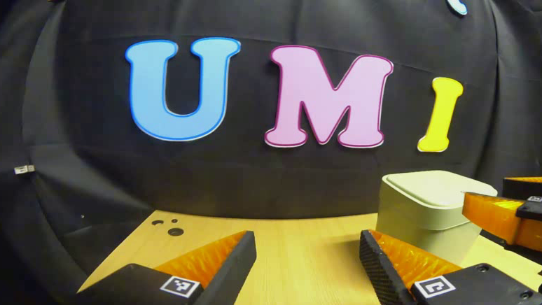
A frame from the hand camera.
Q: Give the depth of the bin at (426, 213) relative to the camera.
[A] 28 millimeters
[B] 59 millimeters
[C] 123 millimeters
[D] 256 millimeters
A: [D] 256 millimeters
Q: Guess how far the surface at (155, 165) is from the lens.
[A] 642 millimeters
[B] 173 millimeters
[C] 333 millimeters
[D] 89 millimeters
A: [A] 642 millimeters
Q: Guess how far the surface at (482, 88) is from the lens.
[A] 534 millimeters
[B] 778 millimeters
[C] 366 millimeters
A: [A] 534 millimeters
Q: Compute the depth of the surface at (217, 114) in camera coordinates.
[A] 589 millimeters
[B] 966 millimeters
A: [A] 589 millimeters
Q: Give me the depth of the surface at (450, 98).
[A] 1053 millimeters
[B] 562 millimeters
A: [B] 562 millimeters
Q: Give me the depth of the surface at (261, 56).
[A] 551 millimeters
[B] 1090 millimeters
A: [A] 551 millimeters
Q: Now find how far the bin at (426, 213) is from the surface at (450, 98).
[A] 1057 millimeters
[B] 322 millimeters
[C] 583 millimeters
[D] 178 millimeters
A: [C] 583 millimeters
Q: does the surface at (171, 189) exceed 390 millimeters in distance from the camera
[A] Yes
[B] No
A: [A] Yes
